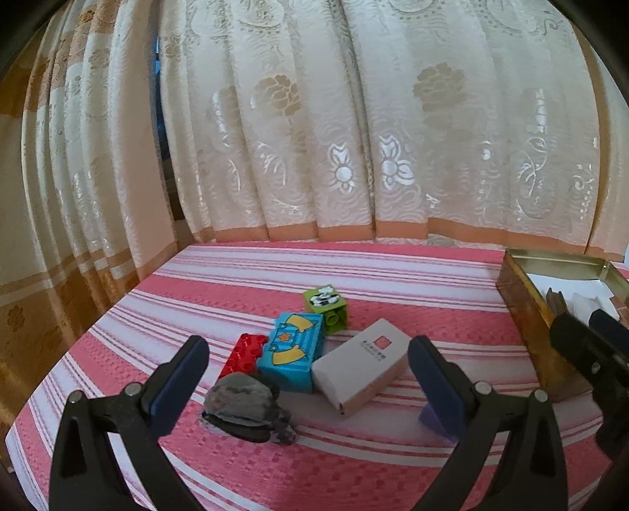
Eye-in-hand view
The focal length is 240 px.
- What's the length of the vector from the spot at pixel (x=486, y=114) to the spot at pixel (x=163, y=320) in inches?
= 21.0
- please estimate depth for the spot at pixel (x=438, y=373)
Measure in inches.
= 2.9
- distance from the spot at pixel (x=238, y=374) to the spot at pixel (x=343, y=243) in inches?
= 12.1
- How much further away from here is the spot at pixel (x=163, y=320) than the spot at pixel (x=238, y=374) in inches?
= 5.1
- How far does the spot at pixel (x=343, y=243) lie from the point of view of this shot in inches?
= 15.9
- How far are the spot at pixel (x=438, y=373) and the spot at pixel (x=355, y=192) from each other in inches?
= 12.7
